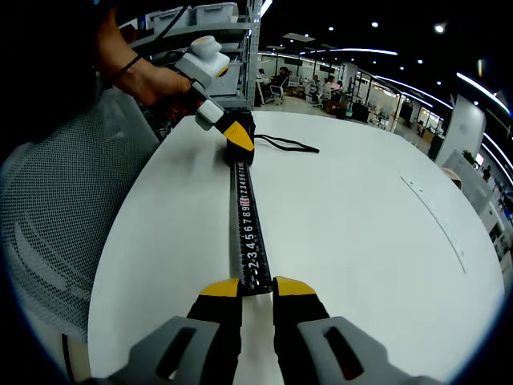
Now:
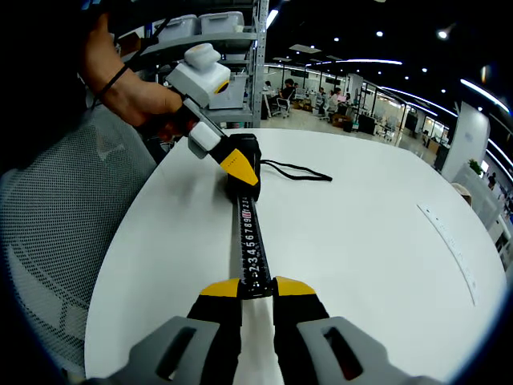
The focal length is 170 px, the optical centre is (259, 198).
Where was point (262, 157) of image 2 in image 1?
[256, 131]
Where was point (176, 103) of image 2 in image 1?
[186, 85]
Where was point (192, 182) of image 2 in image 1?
[194, 153]
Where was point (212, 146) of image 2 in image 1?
[216, 119]
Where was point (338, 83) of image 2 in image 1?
[332, 71]
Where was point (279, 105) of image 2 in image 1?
[272, 92]
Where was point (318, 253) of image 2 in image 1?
[306, 204]
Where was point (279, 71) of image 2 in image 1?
[272, 59]
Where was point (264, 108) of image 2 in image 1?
[258, 95]
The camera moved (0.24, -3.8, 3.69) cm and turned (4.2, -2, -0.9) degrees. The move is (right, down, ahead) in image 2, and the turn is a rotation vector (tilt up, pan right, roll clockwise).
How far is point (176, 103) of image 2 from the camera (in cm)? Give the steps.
Match in image 1: (186, 85)
Lens distortion: too large to triangulate
Depth by eye ≈ 16.3 cm
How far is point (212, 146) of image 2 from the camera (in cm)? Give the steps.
Match in image 1: (216, 119)
Lens distortion: too large to triangulate
Depth by eye ≈ 18.5 cm
